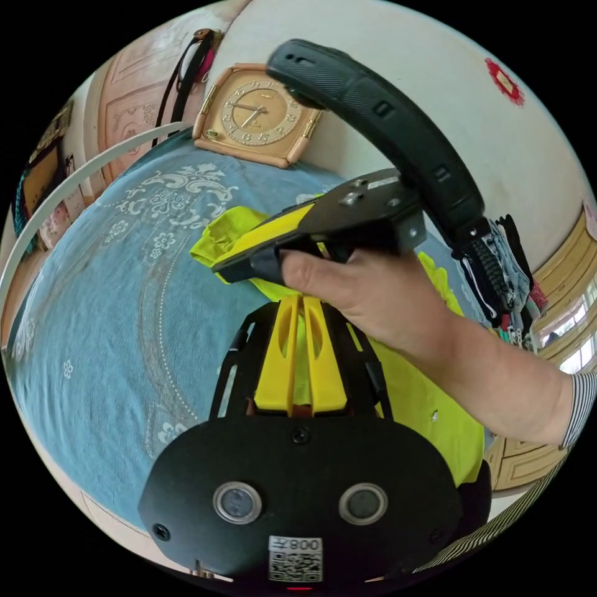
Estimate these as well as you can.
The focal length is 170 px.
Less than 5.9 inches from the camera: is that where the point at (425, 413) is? no
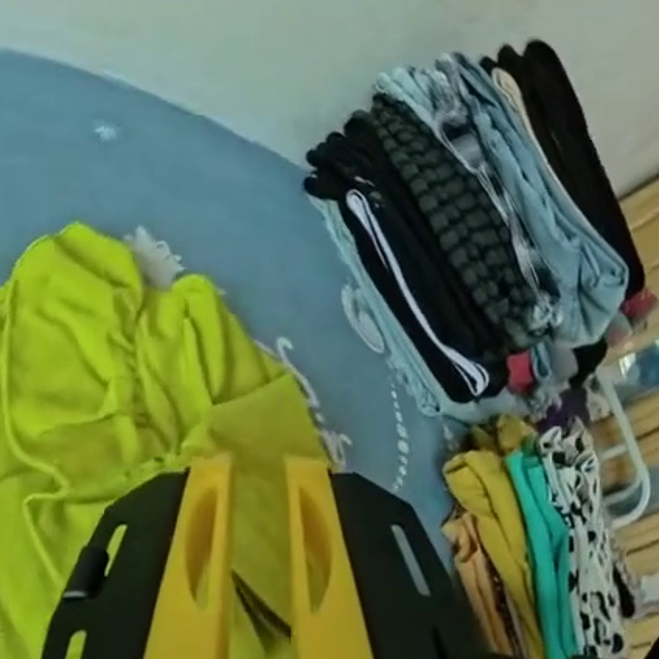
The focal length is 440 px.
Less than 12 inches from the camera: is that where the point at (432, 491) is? no
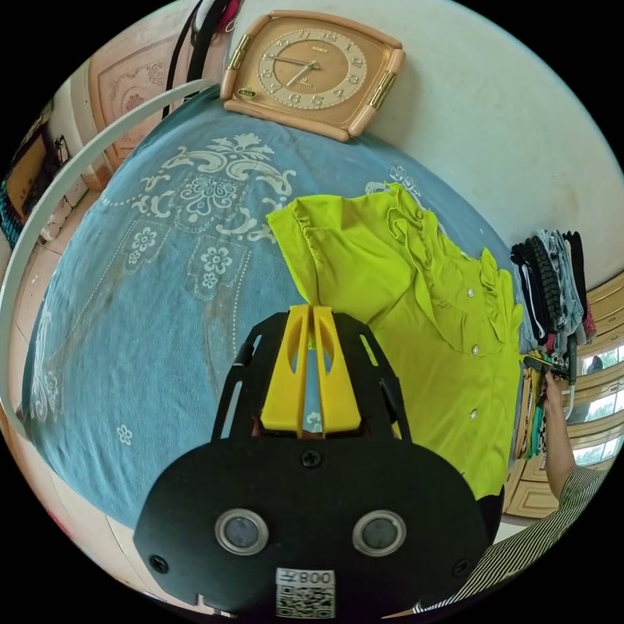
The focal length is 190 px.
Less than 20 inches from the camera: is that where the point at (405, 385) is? yes
